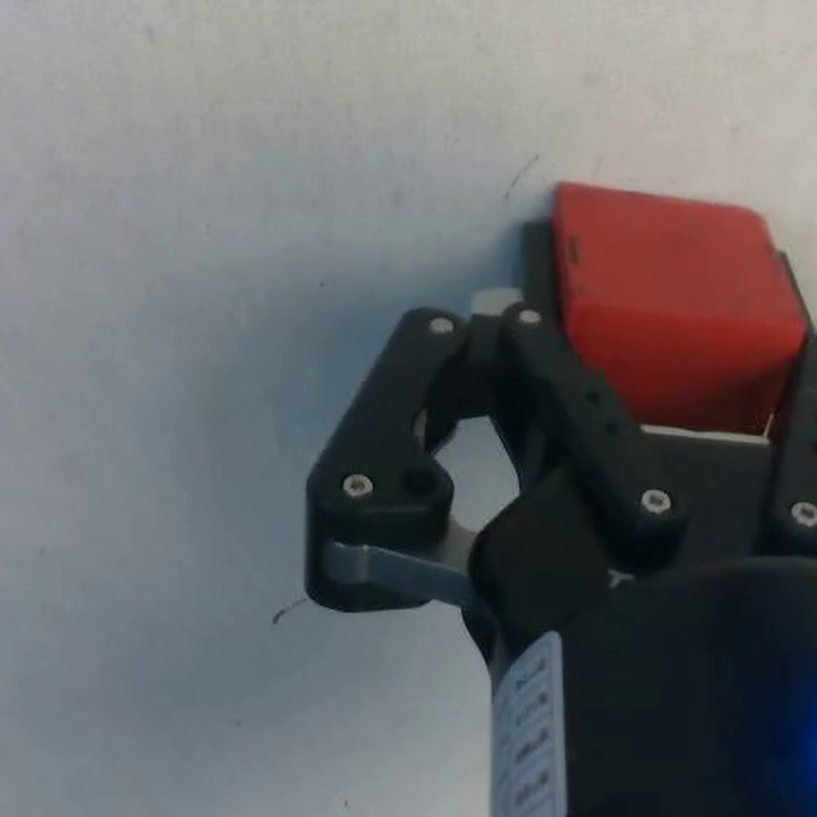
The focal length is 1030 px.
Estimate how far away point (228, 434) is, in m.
0.29
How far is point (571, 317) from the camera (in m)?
0.20
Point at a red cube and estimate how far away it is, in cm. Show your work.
Position in the image: (671, 307)
Edge pixels: (559, 296), (805, 330)
Apparent size = √((805 - 559)² + (330 - 296)²) = 248 px
Real size ≈ 4.8 cm
Distance = focal length · real size / apparent size = 1030 · 4.8 / 248 = 19.9 cm
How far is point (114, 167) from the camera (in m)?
0.23
